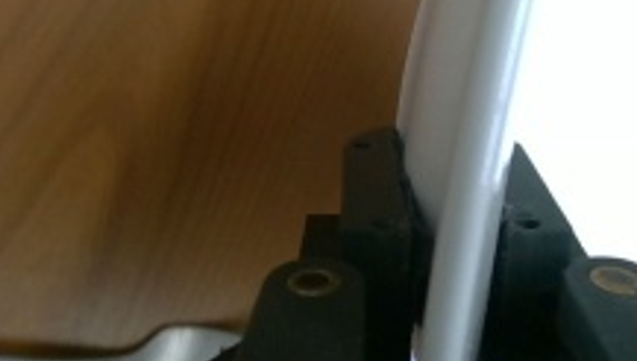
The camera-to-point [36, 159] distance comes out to 6.7 inches.
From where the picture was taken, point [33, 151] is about 6.6 inches away.
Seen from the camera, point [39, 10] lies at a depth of 6.5 inches.
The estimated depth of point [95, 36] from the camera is 6.8 inches.
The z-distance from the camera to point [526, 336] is 3.0 inches.
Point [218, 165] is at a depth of 7.9 inches.
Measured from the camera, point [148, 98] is 7.3 inches away.
